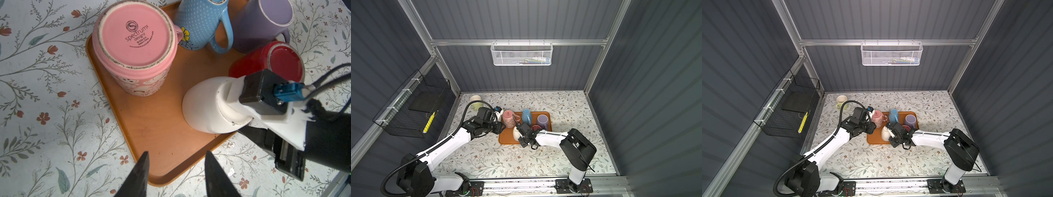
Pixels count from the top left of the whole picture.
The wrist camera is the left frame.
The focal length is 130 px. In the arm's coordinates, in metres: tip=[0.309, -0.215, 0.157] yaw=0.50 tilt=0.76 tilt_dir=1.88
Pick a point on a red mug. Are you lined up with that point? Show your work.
Red mug: at (282, 62)
Where the gripper would land if it went straight down: (160, 138)
Offset right in the picture ≈ 0.181 m
Offset up in the picture ≈ 0.108 m
Picture right, in the arm's axes = (cos(yaw), sin(yaw)) = (cos(0.50), sin(0.50)) = (0.878, 0.479)
Picture up, in the arm's axes = (-sin(yaw), cos(yaw)) = (-0.479, 0.878)
Move = offset right × picture right + offset up × picture up = 0.181 × (0.878, 0.479) + 0.108 × (-0.479, 0.878) = (0.107, 0.182) m
Goal = tip + move = (0.309, -0.215) + (0.107, 0.182) = (0.416, -0.033) m
Distance to move = √(0.107² + 0.182²) = 0.211 m
Lined up (within 0.02 m)? 0.211 ≥ 0.02, so no
